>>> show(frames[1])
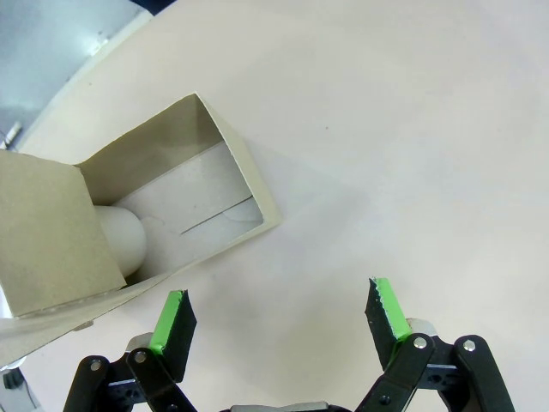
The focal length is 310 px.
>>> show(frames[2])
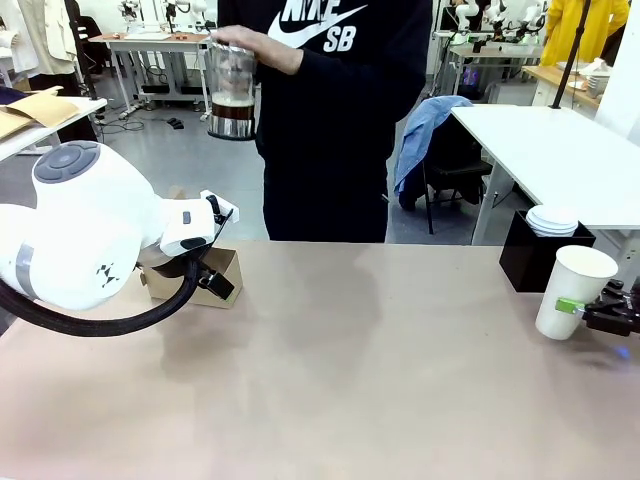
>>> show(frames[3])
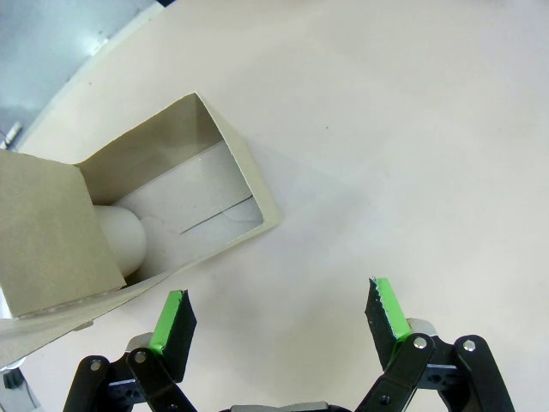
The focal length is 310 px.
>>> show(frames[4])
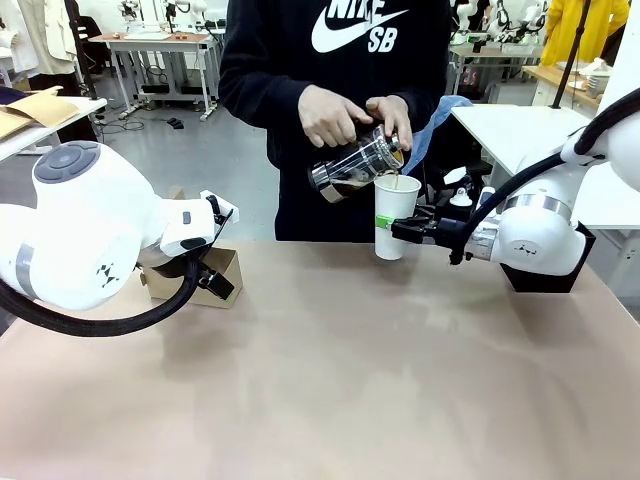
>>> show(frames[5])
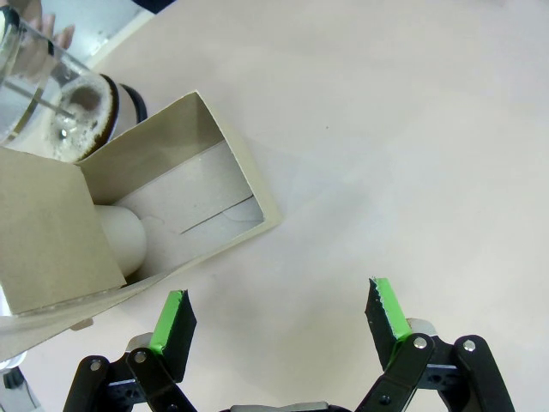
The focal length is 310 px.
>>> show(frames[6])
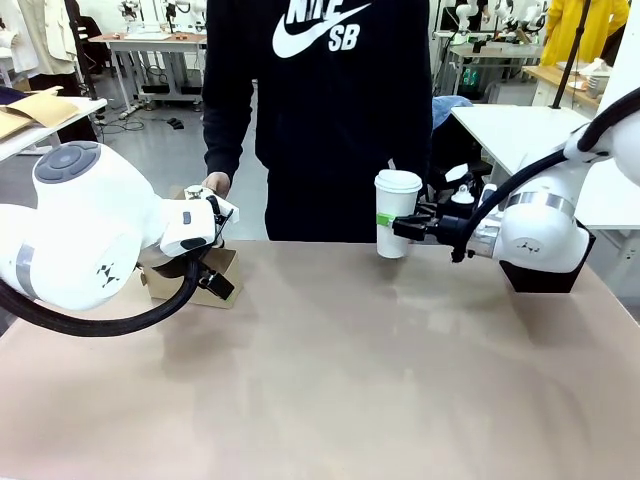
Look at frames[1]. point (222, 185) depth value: 25.1cm
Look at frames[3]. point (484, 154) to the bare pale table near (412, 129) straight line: 7.0cm
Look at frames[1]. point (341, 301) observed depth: 23.2cm
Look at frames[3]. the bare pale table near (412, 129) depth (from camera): 23.2cm
